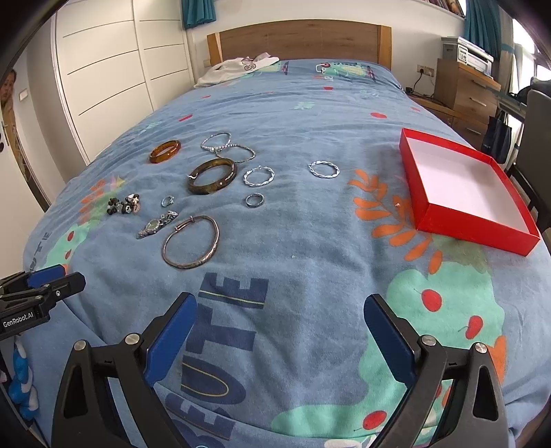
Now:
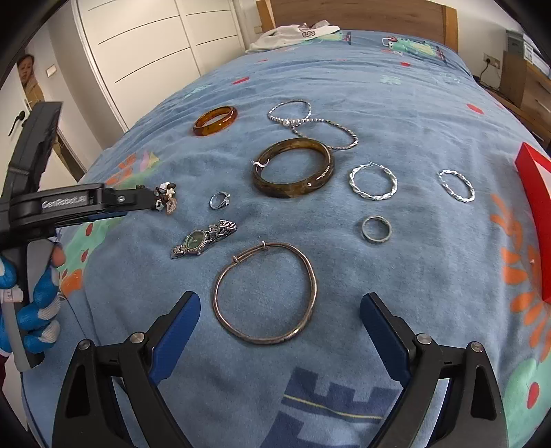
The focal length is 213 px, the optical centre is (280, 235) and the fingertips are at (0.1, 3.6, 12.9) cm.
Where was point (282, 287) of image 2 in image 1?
[200, 236]
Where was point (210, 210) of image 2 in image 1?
[162, 207]
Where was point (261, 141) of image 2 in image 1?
[195, 163]
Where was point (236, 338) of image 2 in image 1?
[174, 267]
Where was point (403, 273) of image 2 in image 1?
[268, 218]
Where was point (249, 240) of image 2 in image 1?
[184, 218]
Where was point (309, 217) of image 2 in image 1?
[217, 200]
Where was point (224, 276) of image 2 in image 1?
[169, 238]
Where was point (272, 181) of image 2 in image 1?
[198, 185]
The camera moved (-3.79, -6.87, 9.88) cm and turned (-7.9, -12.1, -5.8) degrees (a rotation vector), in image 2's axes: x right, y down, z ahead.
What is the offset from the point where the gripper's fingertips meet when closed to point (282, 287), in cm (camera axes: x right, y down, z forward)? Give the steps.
In image 1: (200, 236)
Lens distortion: small
Without the rotation = (200, 236) rotated by (7.9, 12.1, 5.8) degrees = (249, 202)
Disparity in y = 202 − 287 = -85 px
Pixels from centre = 202 − 235 = -33 px
Depth = (focal length × move down − pixels from centre × move ahead) / disparity = (213 × (-6.87) − (-33) × 9.88) / (-85) = (-1463.31 − (-326.04)) / (-85) = -1137.27 / (-85) = 13.4 cm
Right of the camera = (x − centre x) × depth / focal length = (282 − 280) × 13.4 / 213 = 0.1 cm
Down from the camera = (y − centre y) × depth / focal length = (287 − 235) × 13.4 / 213 = 3.3 cm
From the fingertips = (right, down, depth) − fingertips = (0.1, 3.3, 13.4) − (0.1, 3.6, 12.9) = (0.0, -0.3, 0.5) cm
If I closed now, would that point be between the fingertips? yes
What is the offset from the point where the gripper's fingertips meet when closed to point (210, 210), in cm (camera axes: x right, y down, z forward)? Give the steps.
In image 1: (162, 207)
Lens distortion: too large to triangulate
Depth by eye ≈ 18.4 cm
Right of the camera ≈ -6.3 cm
Down from the camera ≈ -2.2 cm
From the fingertips = (right, down, depth) − fingertips = (-6.3, -2.2, 18.4) − (0.1, 3.6, 12.9) = (-6.4, -5.8, 5.5) cm
If I closed now, would that point be between the fingertips? no
